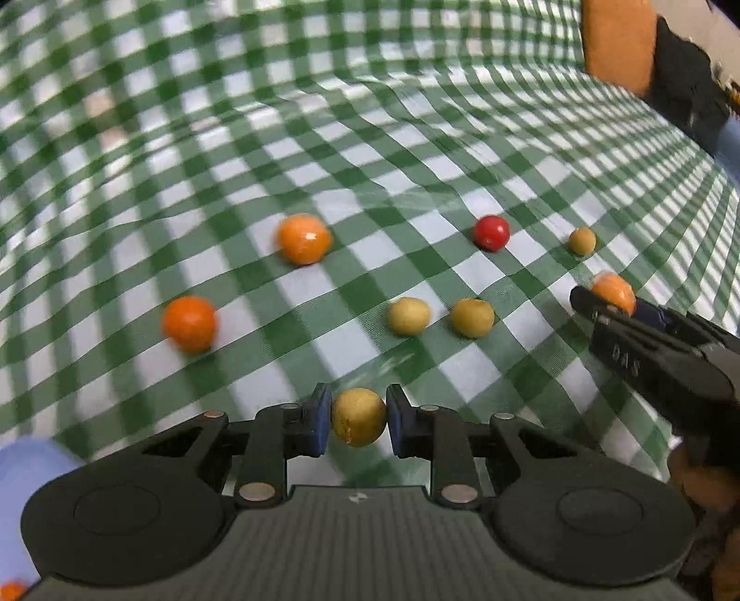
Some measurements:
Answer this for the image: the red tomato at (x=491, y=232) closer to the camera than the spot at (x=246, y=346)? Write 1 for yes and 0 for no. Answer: 0
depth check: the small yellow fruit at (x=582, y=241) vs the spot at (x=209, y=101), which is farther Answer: spot at (x=209, y=101)
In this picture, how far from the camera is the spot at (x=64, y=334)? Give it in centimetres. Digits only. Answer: 21
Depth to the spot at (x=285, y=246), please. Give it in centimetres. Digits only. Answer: 24
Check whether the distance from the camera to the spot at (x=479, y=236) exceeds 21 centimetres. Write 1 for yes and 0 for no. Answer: 1
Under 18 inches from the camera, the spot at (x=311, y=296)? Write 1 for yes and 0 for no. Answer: 1
